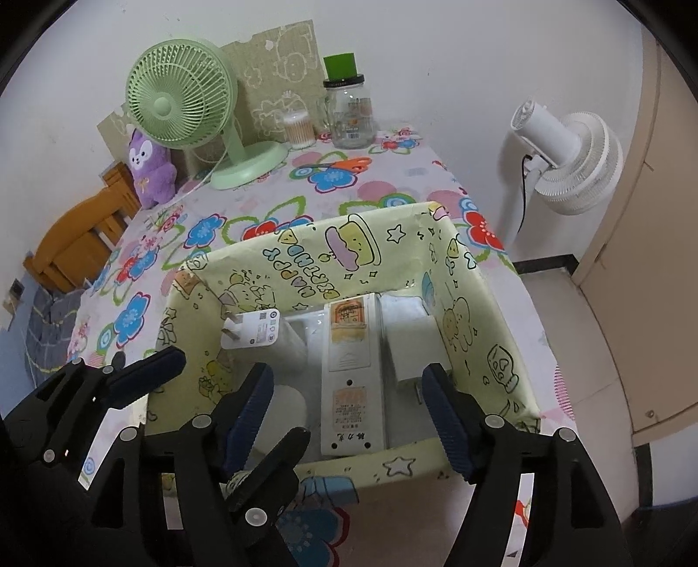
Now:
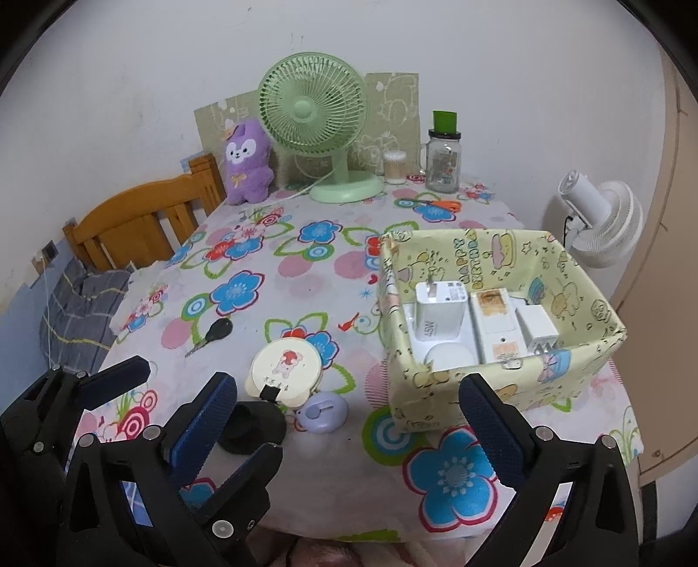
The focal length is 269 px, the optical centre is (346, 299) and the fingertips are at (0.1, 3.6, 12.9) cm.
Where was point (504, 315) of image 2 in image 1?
[360, 342]
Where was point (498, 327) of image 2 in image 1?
[348, 362]
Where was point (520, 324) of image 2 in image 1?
[382, 357]
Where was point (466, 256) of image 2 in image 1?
[292, 266]
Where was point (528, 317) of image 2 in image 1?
[395, 346]
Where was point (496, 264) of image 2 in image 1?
[347, 265]
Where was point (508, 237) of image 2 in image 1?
[354, 227]
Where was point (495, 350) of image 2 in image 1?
[336, 399]
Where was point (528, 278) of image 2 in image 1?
[417, 271]
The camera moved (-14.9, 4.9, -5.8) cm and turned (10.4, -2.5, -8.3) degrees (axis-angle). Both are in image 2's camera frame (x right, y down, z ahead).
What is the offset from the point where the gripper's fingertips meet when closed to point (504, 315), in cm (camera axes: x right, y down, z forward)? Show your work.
Same point in image 1: (360, 342)
Lens distortion: too large to triangulate
Depth ~ 23.8 cm
Right of the camera ~ 15.9 cm
Down from the camera ~ 1.7 cm
From the fingertips = (right, down, depth) - fingertips = (15.9, 1.7, 23.8) - (0.1, 3.6, 12.9) = (15.8, -1.9, 10.9) cm
If I closed now, would that point be between the fingertips? no
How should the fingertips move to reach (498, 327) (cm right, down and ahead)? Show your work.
Same point in image 1: (348, 362)
Lens distortion: too large to triangulate
Depth ~ 23.1 cm
Right of the camera ~ 14.8 cm
Down from the camera ~ 2.8 cm
From the fingertips = (right, down, depth) - fingertips = (14.8, 2.8, 23.1) - (0.1, 3.6, 12.9) = (14.7, -0.8, 10.2) cm
If I closed now, would that point be between the fingertips? no
